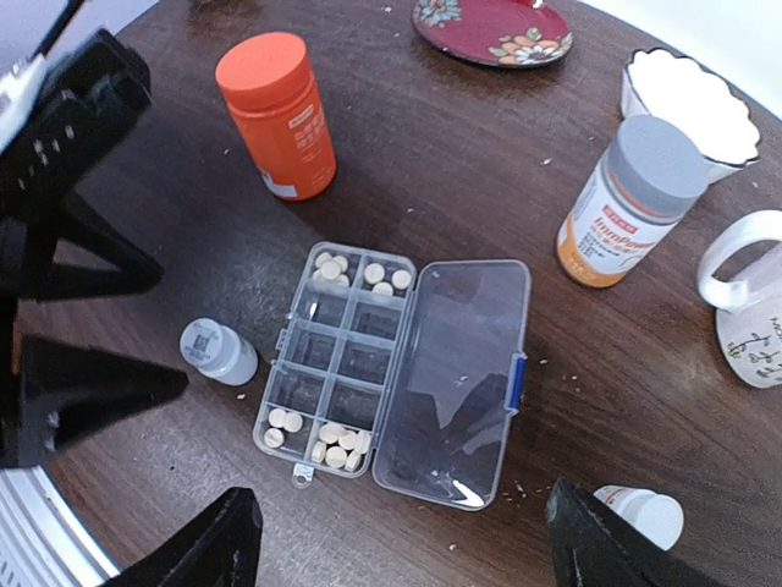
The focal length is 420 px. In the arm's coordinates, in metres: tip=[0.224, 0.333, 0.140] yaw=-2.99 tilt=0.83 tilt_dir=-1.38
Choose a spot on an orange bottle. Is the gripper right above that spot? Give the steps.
Orange bottle: pixel (279, 113)
Where the gripper would land: (413, 487)
Gap right in the image ≈ -0.065 m
Gap up in the image ≈ 0.182 m
Image right, in the arm's axes = (cos(yaw), sin(yaw)) = (cos(-2.99), sin(-2.99)) = (-0.989, -0.151)
Image up, in the arm's axes = (-sin(yaw), cos(yaw)) = (0.151, -0.989)
Move = gap right × image right + gap up × image up = -0.065 × (-0.989, -0.151) + 0.182 × (0.151, -0.989) = (0.092, -0.170) m
Goal = tip + move = (0.224, 0.333) + (0.092, -0.170) = (0.316, 0.163) m
Distance to move = √(0.092² + (-0.170)²) = 0.193 m
Lined up (within 0.02 m)? 0.193 ≥ 0.02, so no
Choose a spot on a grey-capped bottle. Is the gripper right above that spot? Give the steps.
Grey-capped bottle: pixel (629, 195)
Where the gripper would land: (413, 487)
Gap right in the image ≈ 0.105 m
Gap up in the image ≈ 0.118 m
Image right, in the arm's axes = (cos(yaw), sin(yaw)) = (cos(-2.99), sin(-2.99)) = (-0.989, -0.151)
Image up, in the arm's axes = (-sin(yaw), cos(yaw)) = (0.151, -0.989)
Move = gap right × image right + gap up × image up = 0.105 × (-0.989, -0.151) + 0.118 × (0.151, -0.989) = (-0.086, -0.133) m
Goal = tip + move = (0.224, 0.333) + (-0.086, -0.133) = (0.138, 0.200) m
Distance to move = √((-0.086)² + (-0.133)²) = 0.158 m
Lined up (within 0.02 m)? 0.158 ≥ 0.02, so no
